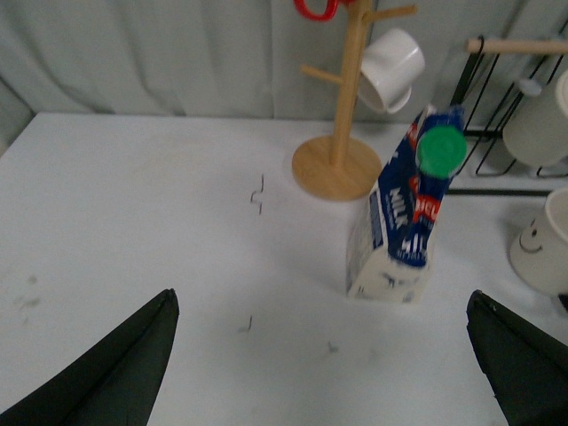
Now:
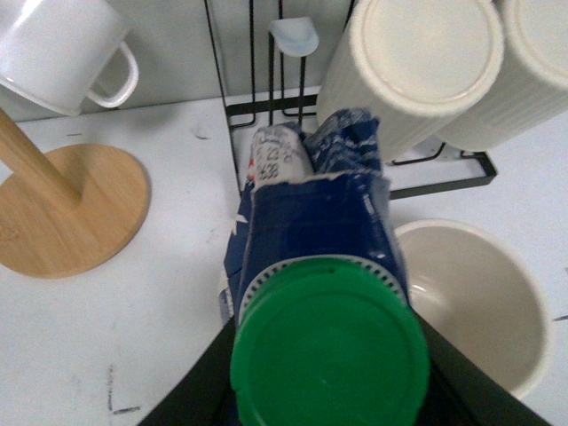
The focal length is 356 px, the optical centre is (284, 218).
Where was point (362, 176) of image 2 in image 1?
moved
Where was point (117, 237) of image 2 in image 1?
[369, 185]
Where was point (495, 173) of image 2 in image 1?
out of view
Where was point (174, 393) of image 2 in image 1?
on the gripper
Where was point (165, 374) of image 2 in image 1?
hidden
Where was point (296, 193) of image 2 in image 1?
moved
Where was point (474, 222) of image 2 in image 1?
out of view
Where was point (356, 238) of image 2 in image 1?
moved
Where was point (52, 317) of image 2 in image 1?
[333, 219]
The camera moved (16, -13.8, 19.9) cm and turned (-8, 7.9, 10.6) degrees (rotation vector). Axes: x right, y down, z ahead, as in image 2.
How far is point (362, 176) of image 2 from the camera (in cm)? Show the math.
Match in image 1: it moved, so can't triangulate
Depth by eye ~ 6.5 cm
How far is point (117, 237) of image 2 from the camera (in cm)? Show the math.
Match in image 1: (369, 185)
Lens distortion: small
Corrected for the turn = (369, 185) rotated by (8, -7.9, -10.6) degrees = (308, 125)
Shift in x = 308 - 117 = 191 px
Pixels from centre = 308 - 284 = 24 px
Depth = (focal length * move right - pixels from centre * move ahead) / shift = (356 * 16 - 24 * 19.9) / 191 = (5696 - 477.6) / 191 = 5218.4 / 191 = 27.3 cm
